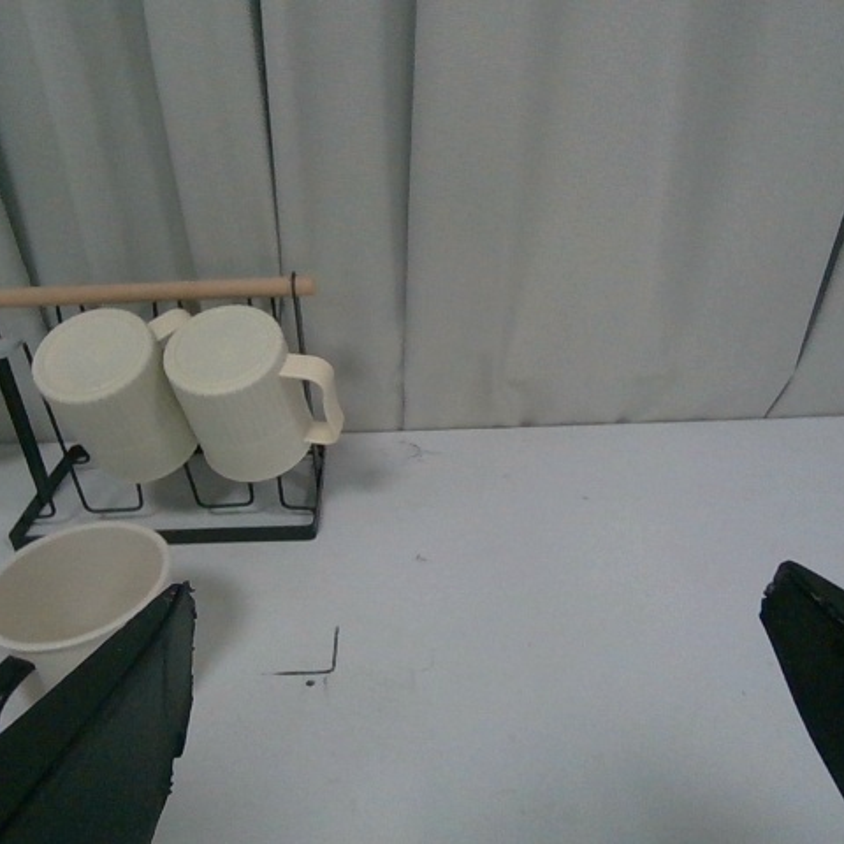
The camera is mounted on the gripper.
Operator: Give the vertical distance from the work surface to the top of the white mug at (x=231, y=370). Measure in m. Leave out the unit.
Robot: 0.166
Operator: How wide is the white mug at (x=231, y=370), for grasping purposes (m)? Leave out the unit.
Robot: 0.088
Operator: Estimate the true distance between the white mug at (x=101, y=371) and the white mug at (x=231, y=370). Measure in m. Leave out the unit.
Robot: 0.077
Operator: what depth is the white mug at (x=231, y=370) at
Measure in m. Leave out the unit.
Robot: 0.414
